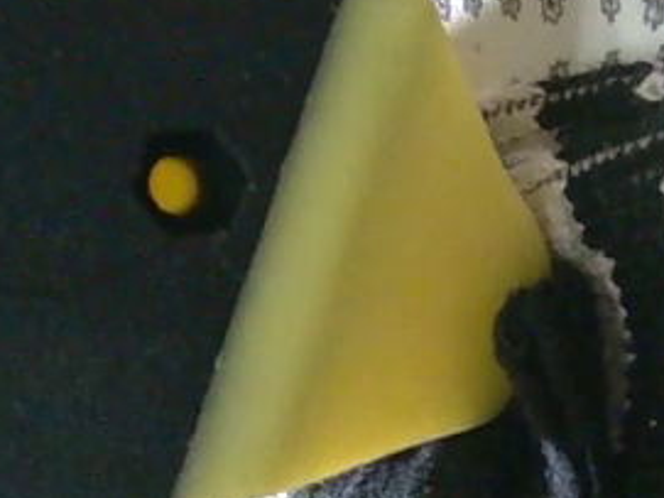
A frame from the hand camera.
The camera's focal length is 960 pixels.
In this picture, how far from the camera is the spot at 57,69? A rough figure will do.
5 centimeters
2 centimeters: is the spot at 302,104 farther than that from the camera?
yes
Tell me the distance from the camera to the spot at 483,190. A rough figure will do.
7 centimeters
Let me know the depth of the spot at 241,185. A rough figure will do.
5 centimeters
